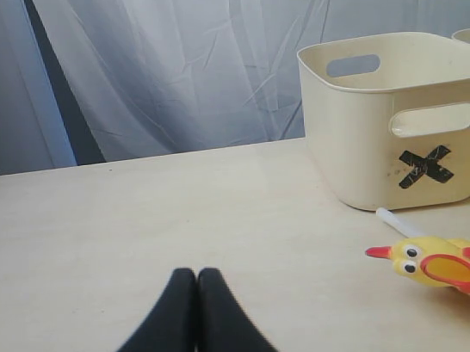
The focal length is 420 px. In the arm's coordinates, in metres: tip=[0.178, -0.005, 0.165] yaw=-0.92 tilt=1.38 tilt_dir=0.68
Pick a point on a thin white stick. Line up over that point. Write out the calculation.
Thin white stick: at (386, 216)
Going straight down, the gripper lands: below the picture
Error right in the picture ≈ 0.181 m
Error up in the picture ≈ 0.286 m
Picture right, in the arm's axes = (cos(yaw), sin(yaw)) = (cos(-0.92), sin(-0.92)) = (0.606, -0.796)
Picture up, in the arm's axes = (-sin(yaw), cos(yaw)) = (0.796, 0.606)
Move = error right × picture right + error up × picture up = 0.181 × (0.606, -0.796) + 0.286 × (0.796, 0.606) = (0.337, 0.029) m
New position = tip + move = (0.178, -0.005) + (0.337, 0.029) = (0.515, 0.024) m
Distance to move = √(0.337² + 0.029²) = 0.338 m
Lined up already (within 0.02 m)? 0.338 ≥ 0.02, so no
